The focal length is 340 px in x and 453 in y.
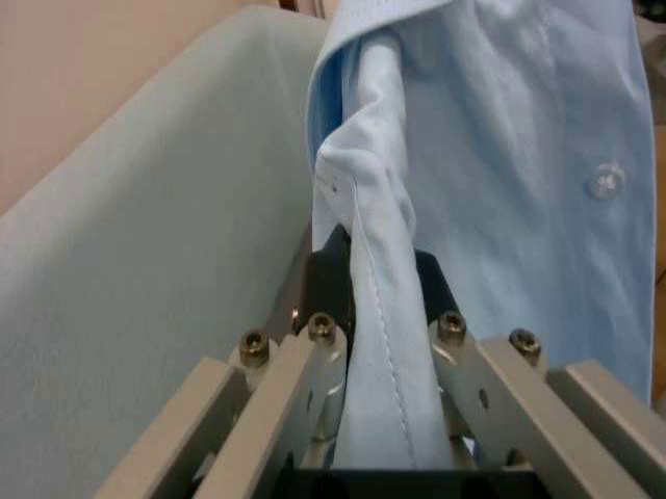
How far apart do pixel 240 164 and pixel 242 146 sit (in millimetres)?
29

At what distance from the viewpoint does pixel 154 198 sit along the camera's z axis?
0.497 meters

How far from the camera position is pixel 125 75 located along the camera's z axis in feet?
1.837

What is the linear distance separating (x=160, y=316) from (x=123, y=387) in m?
0.086

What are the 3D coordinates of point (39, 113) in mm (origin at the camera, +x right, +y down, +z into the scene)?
(-391, -139, 453)

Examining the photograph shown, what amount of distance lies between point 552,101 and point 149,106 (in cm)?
55.7

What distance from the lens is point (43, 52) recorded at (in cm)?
45.6

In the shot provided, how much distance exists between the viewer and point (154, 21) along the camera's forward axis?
0.607m

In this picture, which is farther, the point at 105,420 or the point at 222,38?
the point at 222,38

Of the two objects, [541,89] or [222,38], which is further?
[222,38]

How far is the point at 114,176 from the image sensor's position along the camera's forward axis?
0.457 metres

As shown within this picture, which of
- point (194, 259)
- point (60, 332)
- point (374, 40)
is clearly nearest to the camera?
point (374, 40)

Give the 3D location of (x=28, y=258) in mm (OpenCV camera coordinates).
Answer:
(-330, 6, 370)

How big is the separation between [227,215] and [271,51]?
29.2cm

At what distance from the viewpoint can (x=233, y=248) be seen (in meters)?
0.646

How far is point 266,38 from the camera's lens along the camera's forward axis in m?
0.714

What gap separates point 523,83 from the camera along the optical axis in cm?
16.6

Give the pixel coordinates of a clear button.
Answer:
(606,181)
